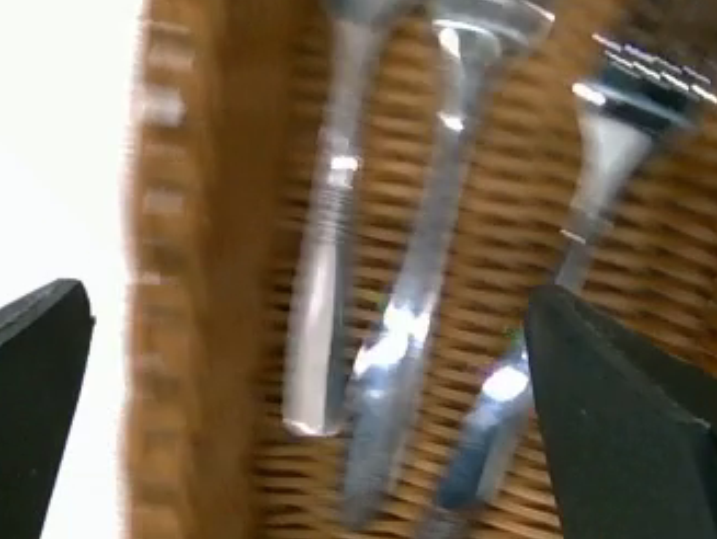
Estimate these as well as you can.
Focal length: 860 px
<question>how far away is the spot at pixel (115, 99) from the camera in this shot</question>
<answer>The camera is 23.1 cm from the spot at pixel (115, 99).</answer>
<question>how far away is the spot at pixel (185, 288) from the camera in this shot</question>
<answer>The camera is 18.0 cm from the spot at pixel (185, 288).</answer>
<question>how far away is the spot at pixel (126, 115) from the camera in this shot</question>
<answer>The camera is 23.2 cm from the spot at pixel (126, 115).</answer>
